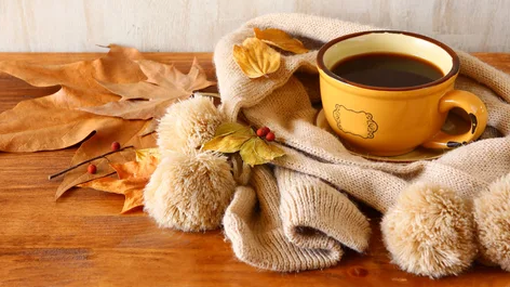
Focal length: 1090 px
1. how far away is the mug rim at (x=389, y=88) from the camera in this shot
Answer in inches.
30.3 inches.
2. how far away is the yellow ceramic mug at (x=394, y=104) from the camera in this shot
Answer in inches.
30.4 inches.
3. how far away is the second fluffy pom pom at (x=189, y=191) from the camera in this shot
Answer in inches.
29.3 inches.
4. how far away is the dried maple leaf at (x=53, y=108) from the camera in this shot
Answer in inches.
35.6 inches.
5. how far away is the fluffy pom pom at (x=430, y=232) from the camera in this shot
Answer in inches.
27.5 inches.
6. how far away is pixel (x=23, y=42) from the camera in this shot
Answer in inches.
40.3 inches.
